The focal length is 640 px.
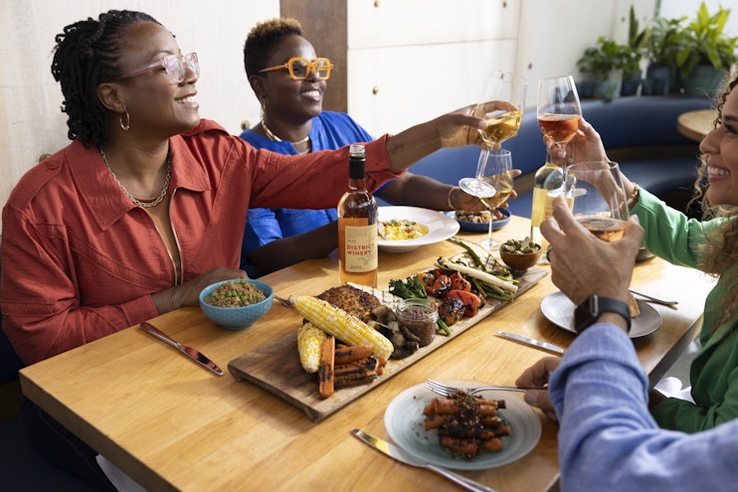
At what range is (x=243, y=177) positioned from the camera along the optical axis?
92.4 inches

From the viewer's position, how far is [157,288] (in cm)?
208

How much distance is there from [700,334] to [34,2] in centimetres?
253

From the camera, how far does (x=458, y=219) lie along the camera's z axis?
8.42 feet

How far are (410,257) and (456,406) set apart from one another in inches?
37.7

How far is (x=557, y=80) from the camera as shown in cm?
204

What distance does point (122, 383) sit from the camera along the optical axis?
58.6 inches

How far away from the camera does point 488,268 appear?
6.70 feet

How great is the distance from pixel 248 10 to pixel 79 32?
4.11ft

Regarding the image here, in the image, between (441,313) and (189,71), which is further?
(189,71)

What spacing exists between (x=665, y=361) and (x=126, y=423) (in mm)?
1274

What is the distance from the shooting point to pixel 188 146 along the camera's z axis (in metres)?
2.28

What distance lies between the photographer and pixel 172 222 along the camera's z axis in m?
2.11

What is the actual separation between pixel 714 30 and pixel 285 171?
4.84 metres

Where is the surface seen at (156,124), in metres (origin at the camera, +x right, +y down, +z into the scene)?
(-0.68, -0.39, 2.09)

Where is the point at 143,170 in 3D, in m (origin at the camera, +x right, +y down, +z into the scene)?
(-0.74, -0.25, 2.14)

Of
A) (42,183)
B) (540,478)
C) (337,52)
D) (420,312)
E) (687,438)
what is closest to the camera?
(687,438)

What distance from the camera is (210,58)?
308 centimetres

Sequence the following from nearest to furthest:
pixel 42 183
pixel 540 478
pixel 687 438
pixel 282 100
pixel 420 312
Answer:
pixel 687 438 < pixel 540 478 < pixel 420 312 < pixel 42 183 < pixel 282 100

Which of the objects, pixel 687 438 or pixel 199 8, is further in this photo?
pixel 199 8

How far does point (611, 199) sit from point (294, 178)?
4.30ft

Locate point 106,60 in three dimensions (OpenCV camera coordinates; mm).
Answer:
(-823, -586, 2044)

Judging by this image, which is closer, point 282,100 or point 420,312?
point 420,312
